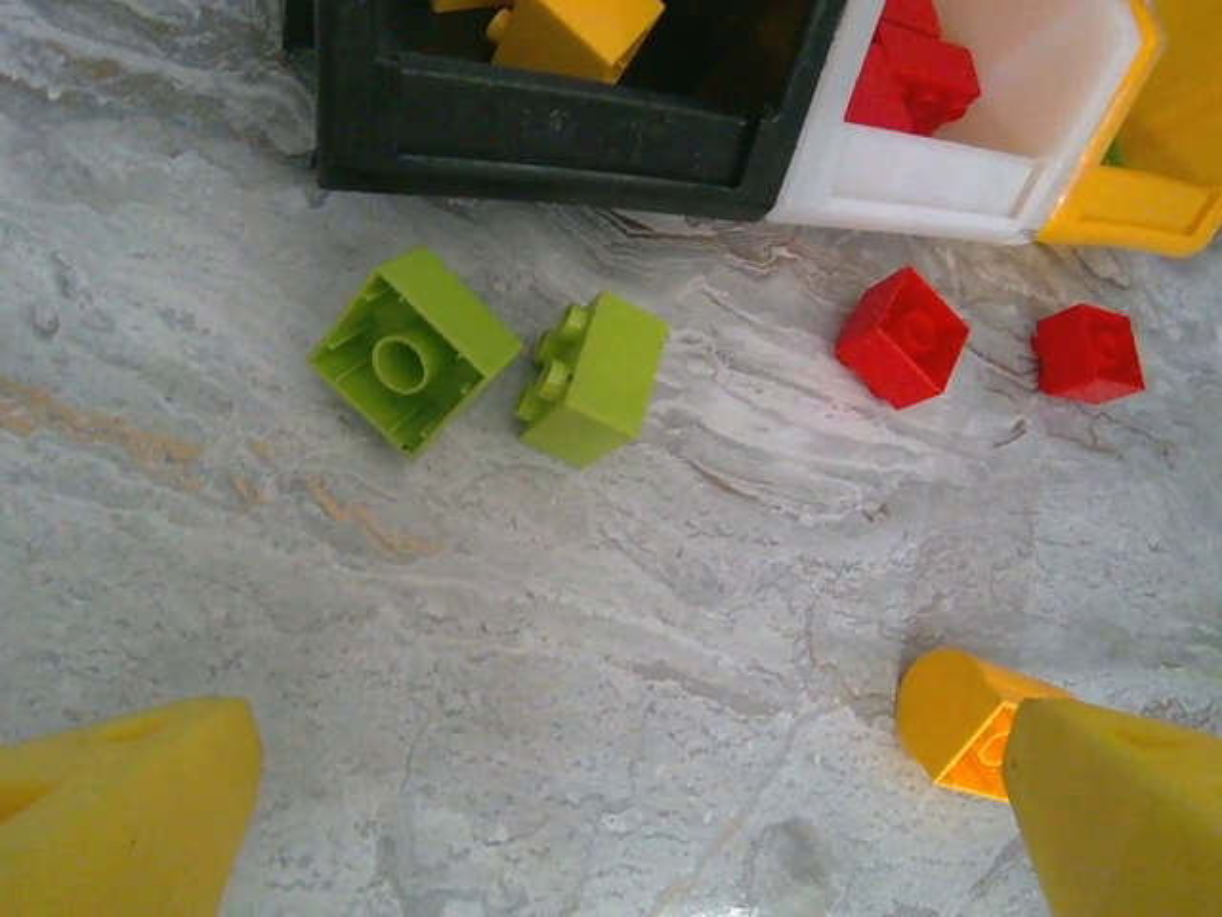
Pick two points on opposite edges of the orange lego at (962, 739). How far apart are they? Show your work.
Real span: about 3.6 cm
Opposite edges: (944, 786), (992, 663)
Apparent span = sqrt((992 - 944)^2 + (786 - 663)^2) = 132 px
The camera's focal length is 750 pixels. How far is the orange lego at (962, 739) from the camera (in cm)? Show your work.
Distance from the camera = focal length * real span / apparent span = 750 * 3.6 / 132 = 20.5 cm
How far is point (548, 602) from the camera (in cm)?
18.5
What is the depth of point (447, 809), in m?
0.163
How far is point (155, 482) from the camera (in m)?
0.153
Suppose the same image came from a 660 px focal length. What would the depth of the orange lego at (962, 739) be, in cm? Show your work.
Distance from the camera = focal length * real span / apparent span = 660 * 3.6 / 132 = 18.0 cm
